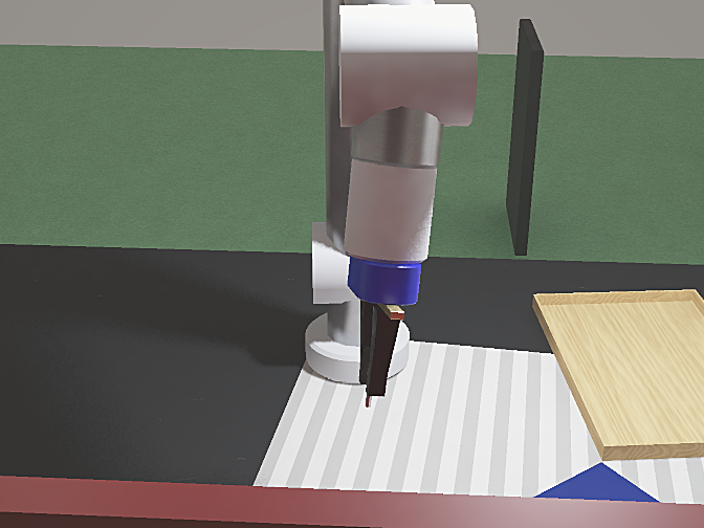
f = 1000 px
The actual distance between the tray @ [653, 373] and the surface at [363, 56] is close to 0.581 m.
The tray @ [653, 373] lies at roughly 1.103 m from the camera.
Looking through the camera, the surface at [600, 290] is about 1.286 m away.
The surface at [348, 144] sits 0.967 m from the camera.
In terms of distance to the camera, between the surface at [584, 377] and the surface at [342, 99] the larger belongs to the surface at [584, 377].
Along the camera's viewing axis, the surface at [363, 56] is 0.704 m out.
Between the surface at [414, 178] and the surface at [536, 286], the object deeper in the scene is the surface at [536, 286].
